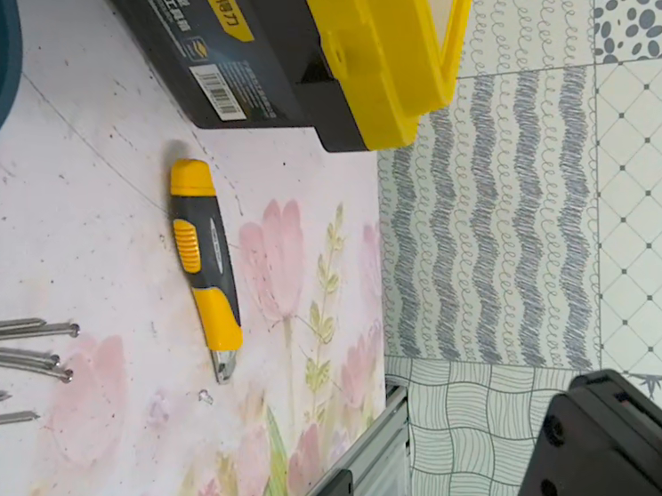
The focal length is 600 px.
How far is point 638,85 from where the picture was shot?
2.199ft

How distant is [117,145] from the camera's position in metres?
0.362

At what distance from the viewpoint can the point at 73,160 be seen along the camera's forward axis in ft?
1.099

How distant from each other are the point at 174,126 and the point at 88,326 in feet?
0.434

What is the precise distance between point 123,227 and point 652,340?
2.025 feet

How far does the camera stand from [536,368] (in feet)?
2.500

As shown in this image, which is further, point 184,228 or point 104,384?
point 184,228

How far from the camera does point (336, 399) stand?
639 millimetres

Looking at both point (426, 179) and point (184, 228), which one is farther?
point (426, 179)

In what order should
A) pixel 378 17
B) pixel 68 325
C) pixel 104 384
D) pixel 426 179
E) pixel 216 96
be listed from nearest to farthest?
pixel 378 17
pixel 68 325
pixel 104 384
pixel 216 96
pixel 426 179

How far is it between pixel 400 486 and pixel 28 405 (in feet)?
1.956

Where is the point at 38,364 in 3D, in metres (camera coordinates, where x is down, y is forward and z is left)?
(0.053, 0.319, 0.143)

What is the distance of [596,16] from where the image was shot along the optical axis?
2.239 ft

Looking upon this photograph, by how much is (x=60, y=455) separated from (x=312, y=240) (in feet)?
0.984

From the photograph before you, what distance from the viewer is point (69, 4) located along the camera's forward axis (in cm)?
32.9

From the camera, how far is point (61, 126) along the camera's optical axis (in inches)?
12.88

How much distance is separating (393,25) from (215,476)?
322 mm

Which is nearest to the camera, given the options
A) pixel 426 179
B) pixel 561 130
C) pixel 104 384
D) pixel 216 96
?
pixel 104 384

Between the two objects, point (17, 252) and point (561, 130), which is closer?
point (17, 252)

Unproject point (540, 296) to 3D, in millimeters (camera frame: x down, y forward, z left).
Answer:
(57, 749, -271)

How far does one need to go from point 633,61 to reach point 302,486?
22.55 inches

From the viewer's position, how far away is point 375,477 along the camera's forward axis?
731 millimetres

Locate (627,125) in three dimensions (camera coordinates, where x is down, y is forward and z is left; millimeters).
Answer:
(-138, 680, -358)
